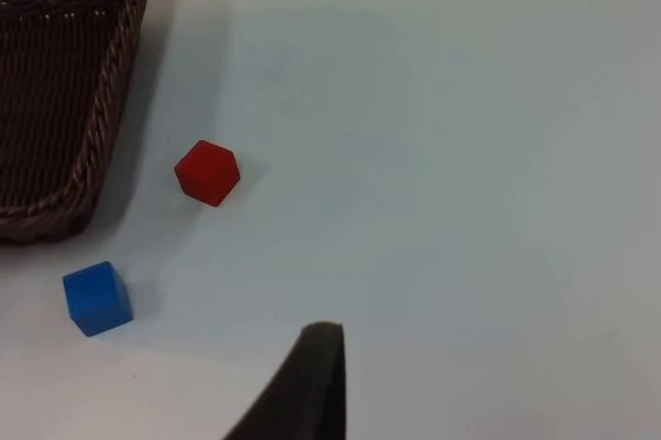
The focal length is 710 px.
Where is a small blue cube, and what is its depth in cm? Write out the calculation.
Pixel: (98, 297)
Opposite edges: (86, 267), (107, 330)
Span in the image = √((107 - 86)² + (330 - 267)²) = 66 px
Actual span ≈ 4.0 cm
Distance = focal length × actual span / span in the image = 710 × 4.0 / 66 = 43.0 cm
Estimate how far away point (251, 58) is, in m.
0.59
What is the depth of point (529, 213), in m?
0.48
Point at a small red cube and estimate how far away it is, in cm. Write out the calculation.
Pixel: (208, 173)
Opposite edges: (189, 195), (227, 149)
Span in the image = √((227 - 189)² + (195 - 149)²) = 60 px
Actual span ≈ 4.2 cm
Distance = focal length × actual span / span in the image = 710 × 4.2 / 60 = 49.7 cm
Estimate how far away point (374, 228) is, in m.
0.48
